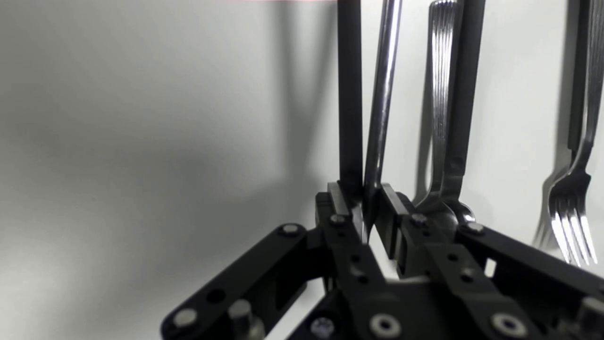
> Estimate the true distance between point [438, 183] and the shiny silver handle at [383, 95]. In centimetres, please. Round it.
about 10 centimetres
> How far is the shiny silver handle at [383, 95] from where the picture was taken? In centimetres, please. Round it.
about 15 centimetres
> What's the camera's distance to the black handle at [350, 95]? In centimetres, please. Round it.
about 16 centimetres
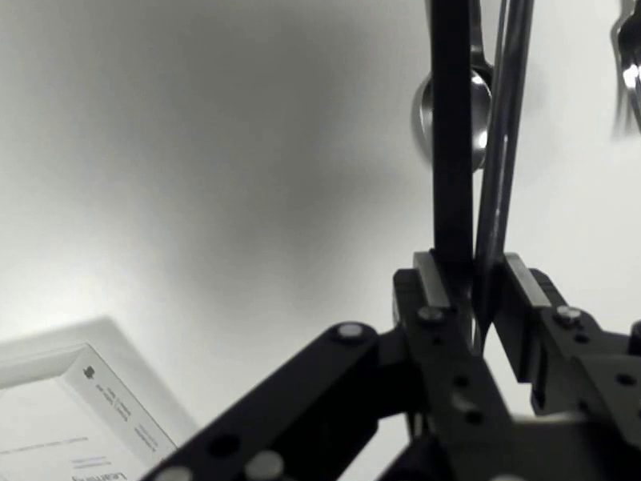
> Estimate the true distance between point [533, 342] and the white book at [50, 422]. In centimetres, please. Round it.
about 51 centimetres
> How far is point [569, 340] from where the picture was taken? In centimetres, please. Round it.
about 11 centimetres
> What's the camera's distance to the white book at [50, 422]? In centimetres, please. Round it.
about 52 centimetres
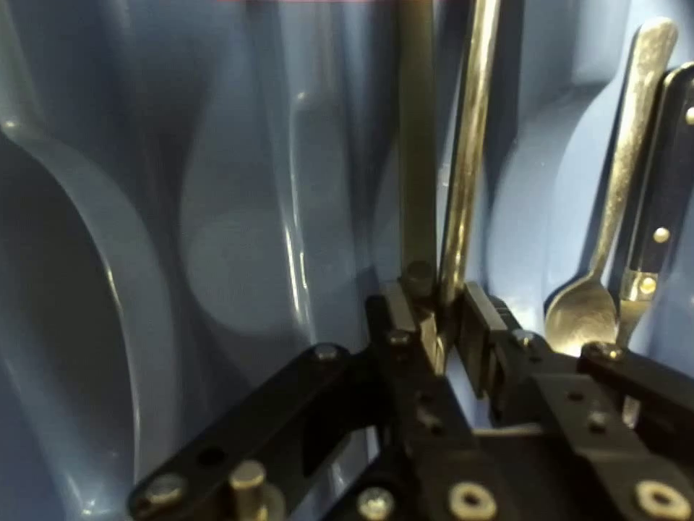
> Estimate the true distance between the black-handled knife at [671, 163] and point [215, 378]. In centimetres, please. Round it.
about 18 centimetres
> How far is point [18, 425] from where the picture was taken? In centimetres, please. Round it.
about 19 centimetres
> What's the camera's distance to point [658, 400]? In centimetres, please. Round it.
about 11 centimetres
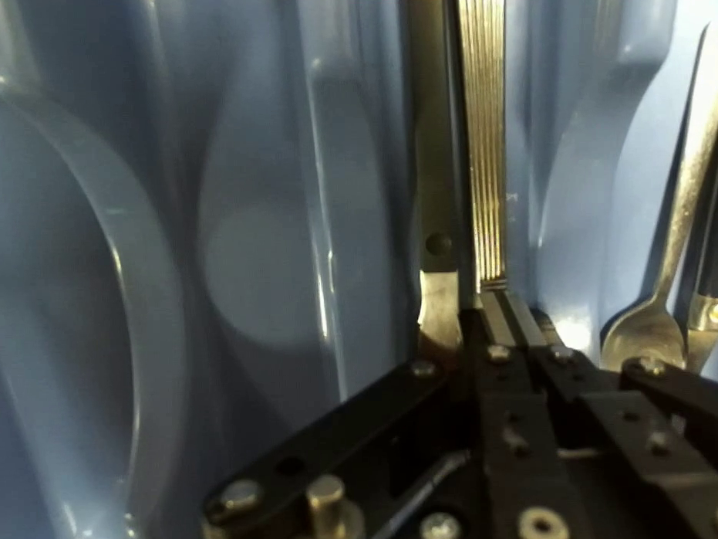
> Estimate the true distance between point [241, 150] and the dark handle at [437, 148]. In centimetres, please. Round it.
about 6 centimetres
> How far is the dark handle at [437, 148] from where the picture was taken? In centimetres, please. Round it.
about 15 centimetres
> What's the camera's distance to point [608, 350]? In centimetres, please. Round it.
about 17 centimetres
